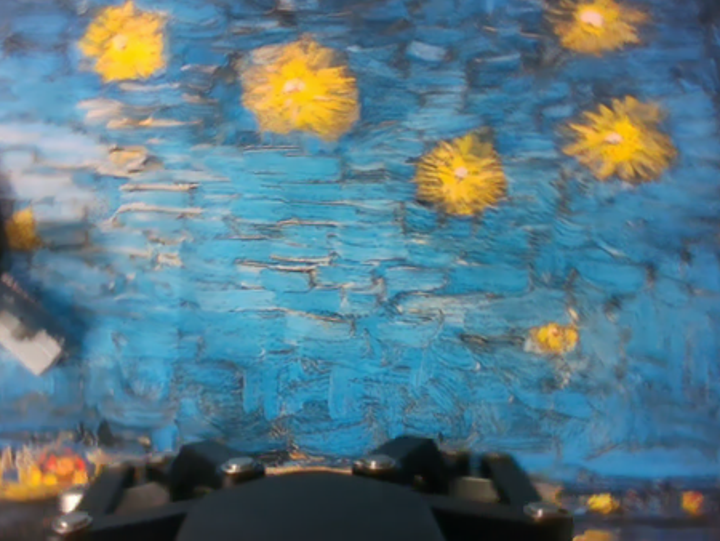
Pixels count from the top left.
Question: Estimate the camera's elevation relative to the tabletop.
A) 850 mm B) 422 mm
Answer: B)

